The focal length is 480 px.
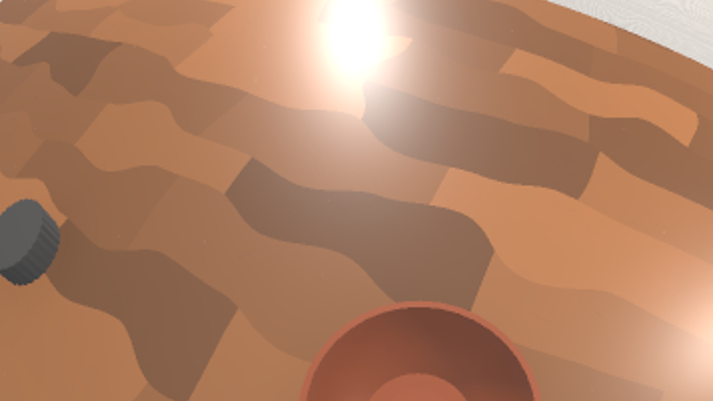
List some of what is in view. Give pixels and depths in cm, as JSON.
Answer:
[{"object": "bowl", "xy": [414, 380], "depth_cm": 21.8}, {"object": "cap", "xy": [22, 242], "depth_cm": 26.3}]

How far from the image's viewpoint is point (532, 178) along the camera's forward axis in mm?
290

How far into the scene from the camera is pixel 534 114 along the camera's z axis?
0.325 metres

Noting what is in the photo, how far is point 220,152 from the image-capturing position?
0.321m

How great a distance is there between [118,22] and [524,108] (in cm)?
41.9

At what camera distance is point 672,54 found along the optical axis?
373mm

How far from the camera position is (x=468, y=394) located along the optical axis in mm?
209

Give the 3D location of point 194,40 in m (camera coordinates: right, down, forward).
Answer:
(-0.152, -0.147, 0.408)

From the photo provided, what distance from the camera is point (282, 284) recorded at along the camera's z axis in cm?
25.9

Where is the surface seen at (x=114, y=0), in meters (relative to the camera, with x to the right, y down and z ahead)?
(-0.292, -0.237, 0.485)

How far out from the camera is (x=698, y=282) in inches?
9.32

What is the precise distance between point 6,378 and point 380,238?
0.849 ft

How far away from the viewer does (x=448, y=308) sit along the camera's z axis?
202 millimetres
